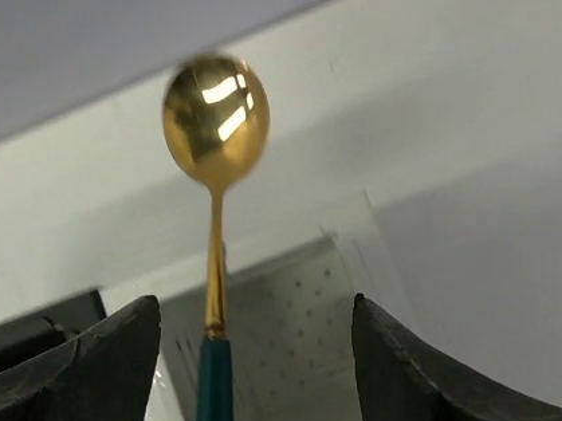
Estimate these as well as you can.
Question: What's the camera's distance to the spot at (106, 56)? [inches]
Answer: 11.8in

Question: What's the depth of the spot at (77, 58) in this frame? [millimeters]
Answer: 290mm

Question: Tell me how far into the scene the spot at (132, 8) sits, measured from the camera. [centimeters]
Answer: 26.9cm

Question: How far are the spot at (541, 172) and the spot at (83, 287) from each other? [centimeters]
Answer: 29.0cm

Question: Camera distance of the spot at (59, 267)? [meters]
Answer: 0.337m

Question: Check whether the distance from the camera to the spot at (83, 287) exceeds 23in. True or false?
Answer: false

